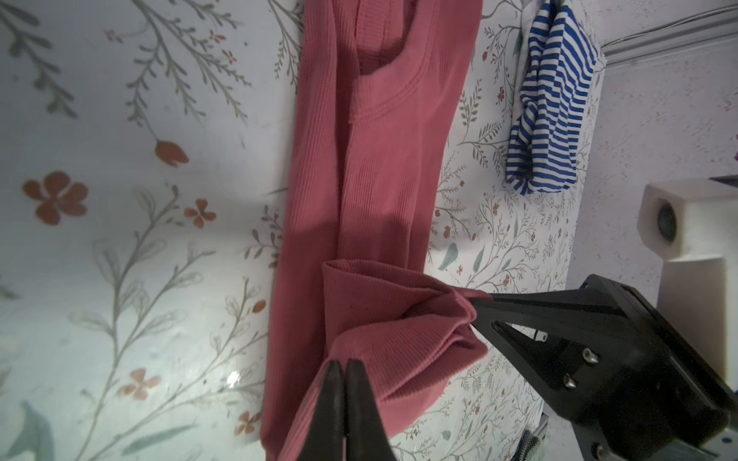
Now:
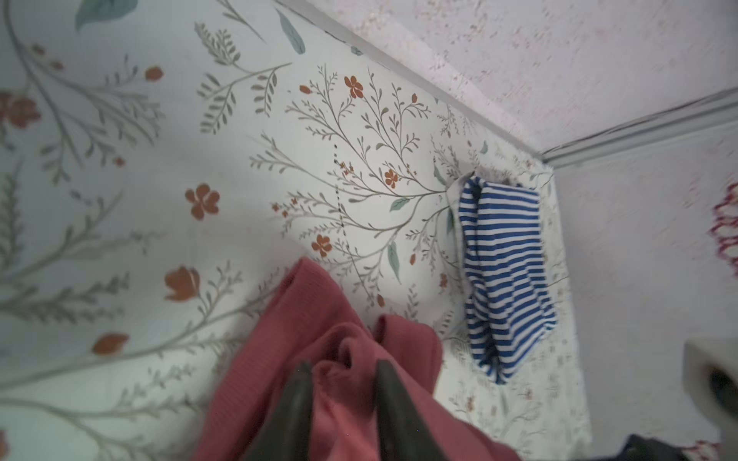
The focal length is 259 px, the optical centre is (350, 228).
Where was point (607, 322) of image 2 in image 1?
[605, 220]
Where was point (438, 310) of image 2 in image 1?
[492, 117]
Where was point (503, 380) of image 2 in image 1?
[526, 199]
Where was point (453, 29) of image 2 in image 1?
out of view
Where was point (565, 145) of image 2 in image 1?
[627, 38]
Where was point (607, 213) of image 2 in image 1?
[643, 118]
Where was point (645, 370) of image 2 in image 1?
[624, 260]
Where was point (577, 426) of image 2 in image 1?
[556, 285]
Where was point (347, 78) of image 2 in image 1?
out of view
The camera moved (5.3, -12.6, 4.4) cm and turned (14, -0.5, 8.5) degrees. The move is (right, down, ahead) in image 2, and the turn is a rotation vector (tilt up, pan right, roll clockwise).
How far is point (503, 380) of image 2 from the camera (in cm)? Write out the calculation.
Match in image 1: (526, 199)
Lens distortion: small, but non-square pixels can throw off triangulation
Estimated depth ~ 24.9 cm
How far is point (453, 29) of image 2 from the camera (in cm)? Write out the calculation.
Match in image 1: out of view, so can't triangulate
Estimated depth ~ 25.8 cm
